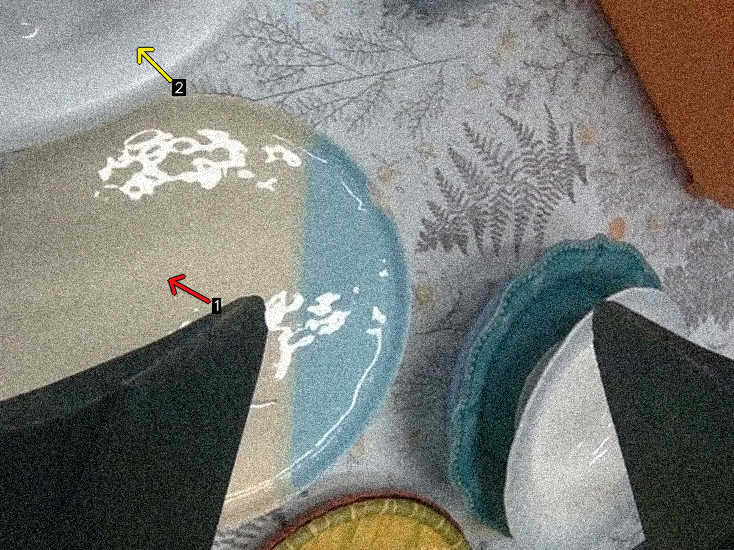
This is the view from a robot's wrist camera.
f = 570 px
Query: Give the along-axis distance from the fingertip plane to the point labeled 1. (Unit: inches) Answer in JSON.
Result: {"value_in": 2.8}
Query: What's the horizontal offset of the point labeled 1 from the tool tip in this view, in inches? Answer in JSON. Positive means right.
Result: {"right_in": -4.7}
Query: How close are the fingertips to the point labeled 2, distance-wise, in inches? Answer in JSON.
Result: {"value_in": 3.7}
